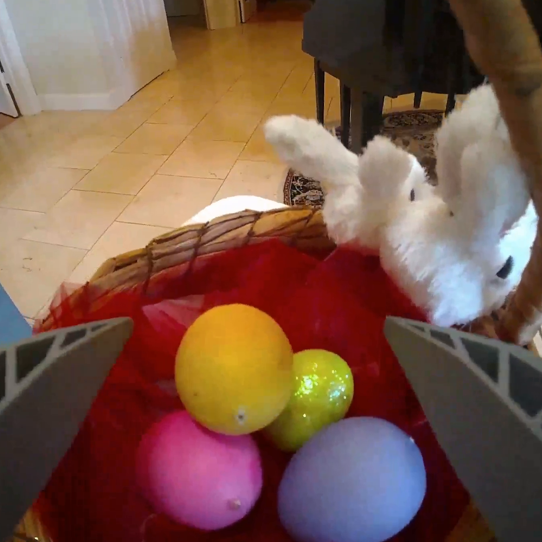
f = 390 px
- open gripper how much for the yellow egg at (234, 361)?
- Around 3.6cm across.
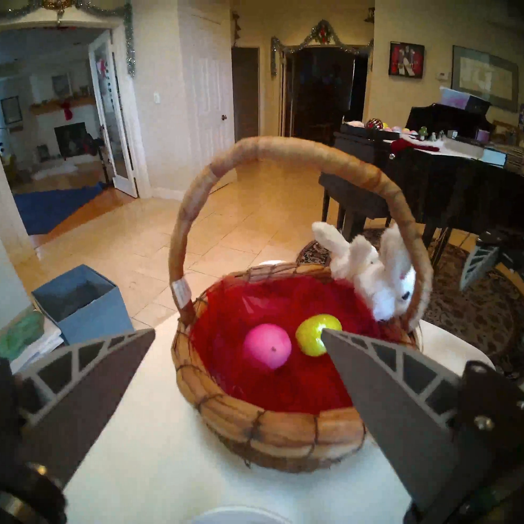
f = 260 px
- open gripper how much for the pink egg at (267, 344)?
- Around 3.8cm across.
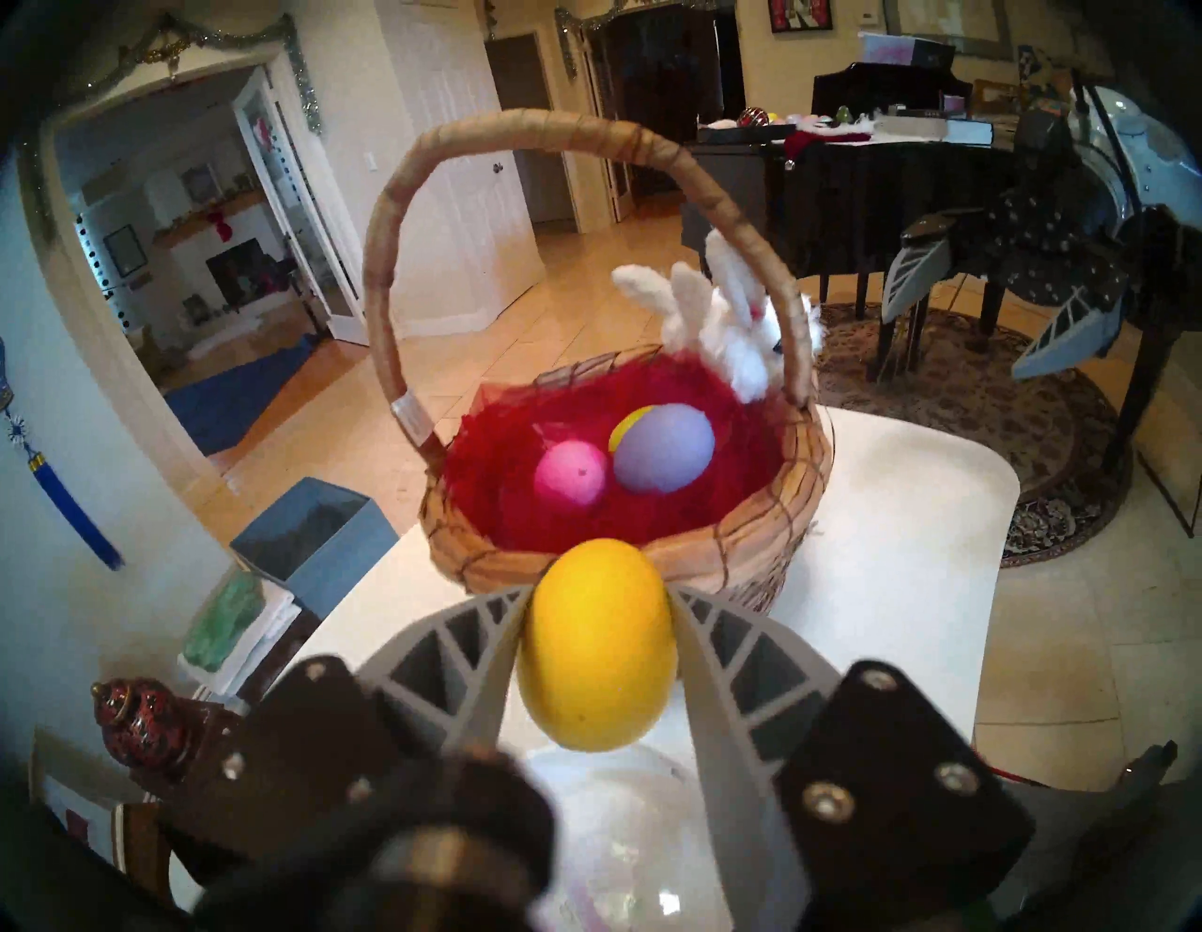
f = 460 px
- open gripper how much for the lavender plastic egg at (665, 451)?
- Around 4.6cm across.
